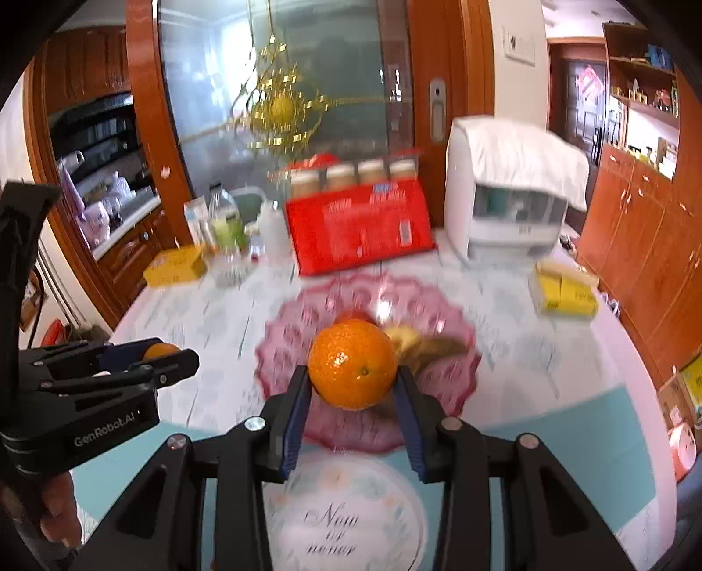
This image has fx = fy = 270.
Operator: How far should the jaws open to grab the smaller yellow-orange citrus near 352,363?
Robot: roughly 3.8 cm
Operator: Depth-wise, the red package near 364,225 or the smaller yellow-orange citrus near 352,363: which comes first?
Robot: the smaller yellow-orange citrus
